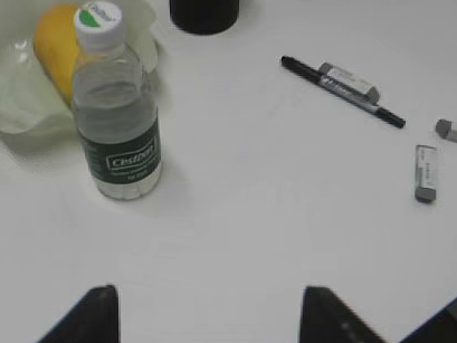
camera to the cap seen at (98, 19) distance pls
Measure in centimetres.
35
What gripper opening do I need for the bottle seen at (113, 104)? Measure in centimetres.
6
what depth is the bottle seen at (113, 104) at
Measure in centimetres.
39
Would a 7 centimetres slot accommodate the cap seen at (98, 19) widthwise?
Yes
